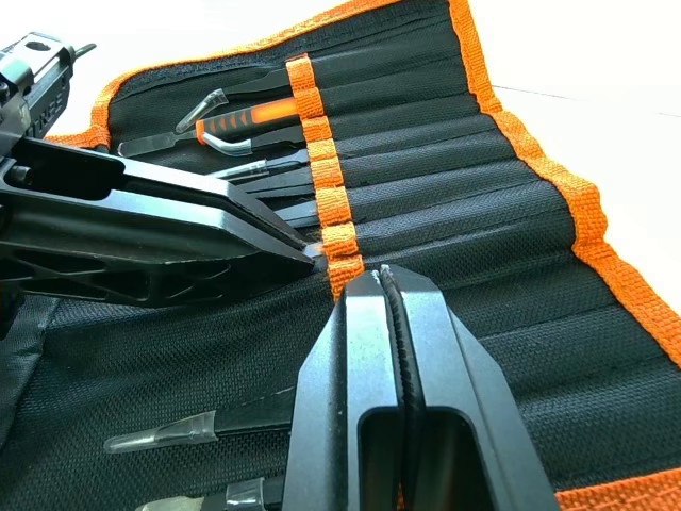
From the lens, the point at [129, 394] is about 0.108 metres away.
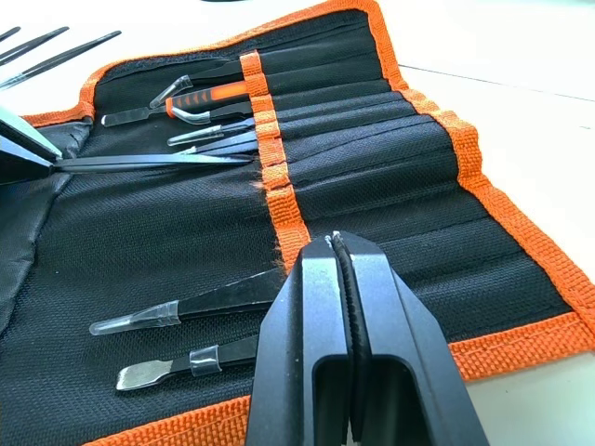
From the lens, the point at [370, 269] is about 0.075 metres away.
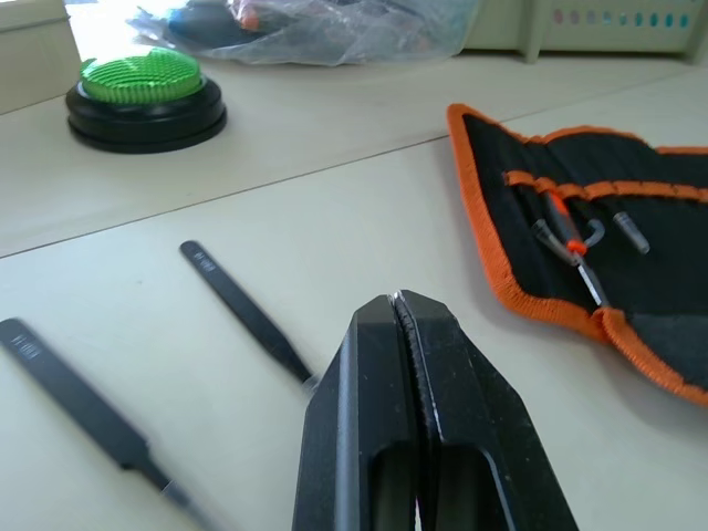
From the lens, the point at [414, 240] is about 0.196 metres away.
